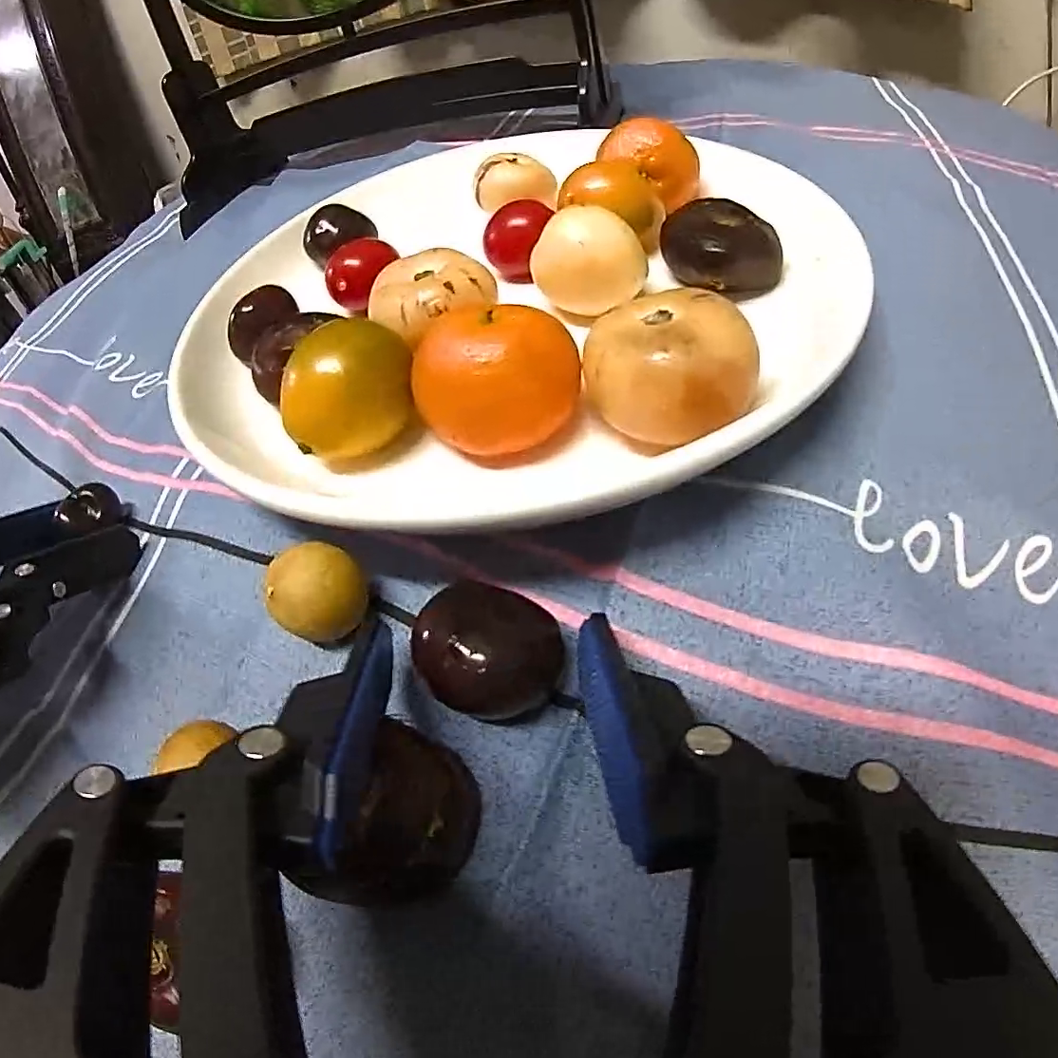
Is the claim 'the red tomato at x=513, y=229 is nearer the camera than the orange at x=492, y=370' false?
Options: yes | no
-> yes
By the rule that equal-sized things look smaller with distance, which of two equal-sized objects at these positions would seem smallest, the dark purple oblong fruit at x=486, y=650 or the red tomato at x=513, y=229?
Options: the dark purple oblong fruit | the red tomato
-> the red tomato
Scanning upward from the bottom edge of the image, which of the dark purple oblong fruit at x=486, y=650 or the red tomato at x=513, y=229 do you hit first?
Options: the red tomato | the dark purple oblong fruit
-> the dark purple oblong fruit
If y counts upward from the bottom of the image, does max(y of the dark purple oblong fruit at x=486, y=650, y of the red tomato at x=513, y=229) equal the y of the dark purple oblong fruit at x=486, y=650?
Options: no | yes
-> no
